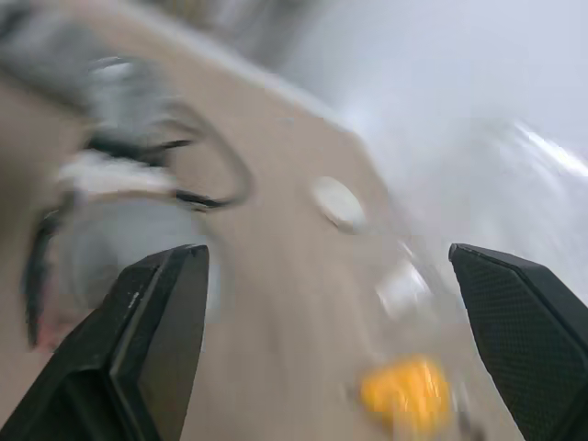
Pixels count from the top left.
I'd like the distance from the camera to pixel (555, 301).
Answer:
about 66 mm
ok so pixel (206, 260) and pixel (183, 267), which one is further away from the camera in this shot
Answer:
pixel (206, 260)
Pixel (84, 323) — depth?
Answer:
about 61 mm
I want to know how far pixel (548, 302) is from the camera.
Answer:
about 66 mm
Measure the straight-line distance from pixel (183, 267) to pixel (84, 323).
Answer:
about 22 mm
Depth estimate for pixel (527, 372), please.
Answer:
about 70 mm
